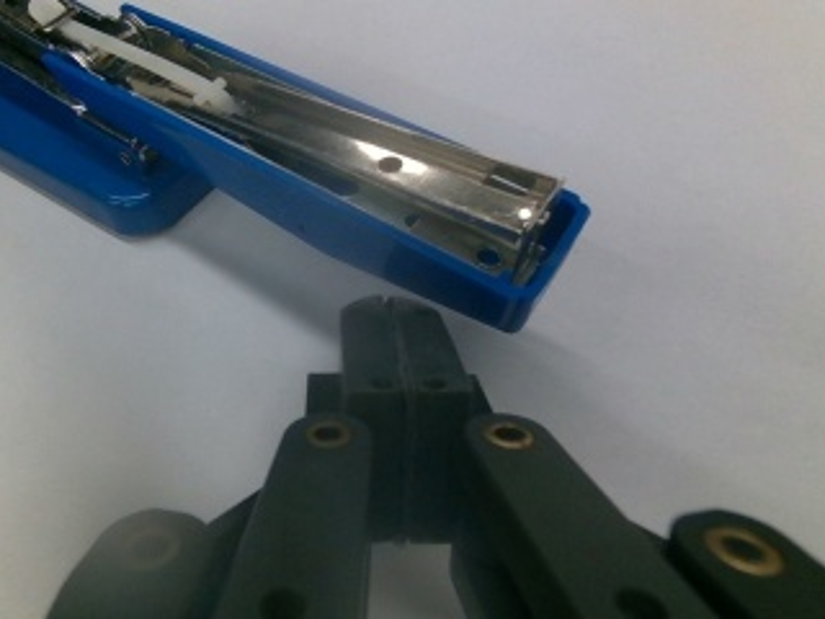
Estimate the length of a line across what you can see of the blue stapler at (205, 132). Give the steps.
Physical size ≈ 4.3 cm
Opposite edges: (168, 226), (239, 51)
Size in pixels = √((239 - 168)² + (226 - 51)²) = 189 px
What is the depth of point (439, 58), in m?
0.17
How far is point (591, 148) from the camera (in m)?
0.15
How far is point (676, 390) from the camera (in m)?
0.11
